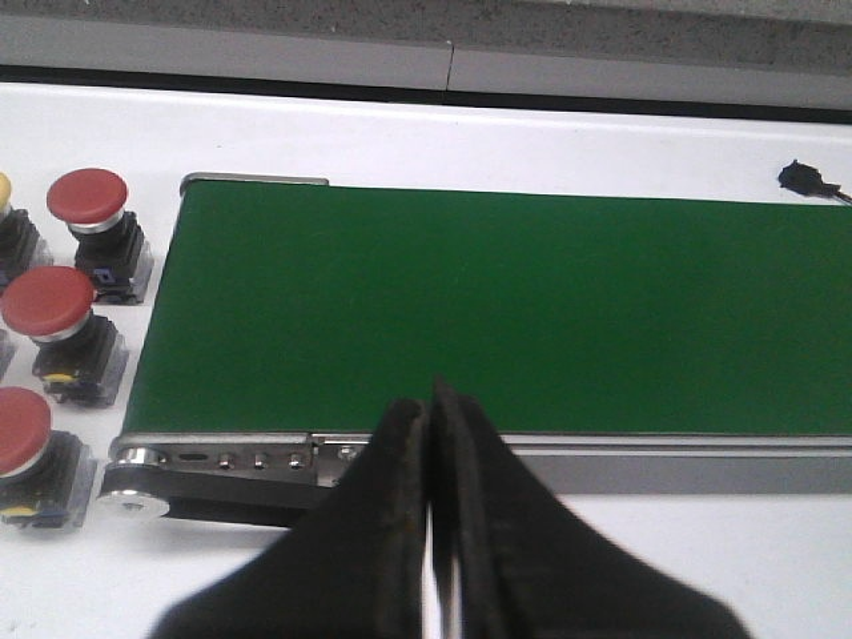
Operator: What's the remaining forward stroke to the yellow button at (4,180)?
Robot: Around 24.9 cm
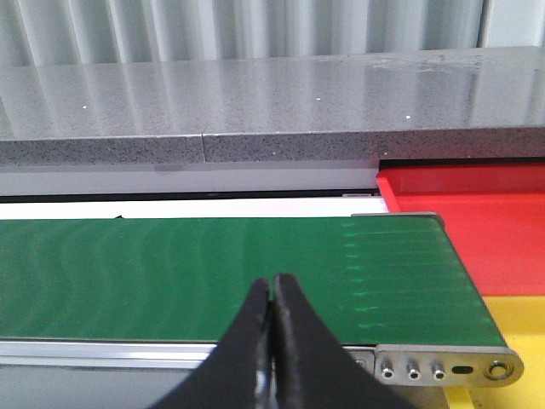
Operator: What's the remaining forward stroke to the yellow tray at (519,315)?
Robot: Around 16.7 cm
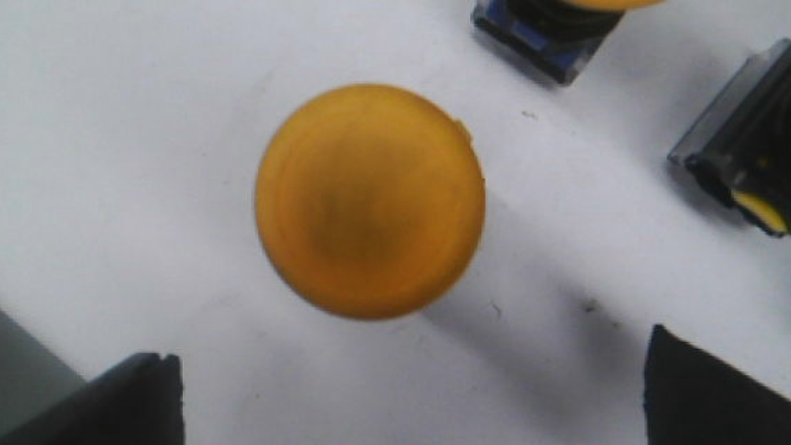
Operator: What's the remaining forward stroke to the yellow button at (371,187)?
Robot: Around 1.0 cm
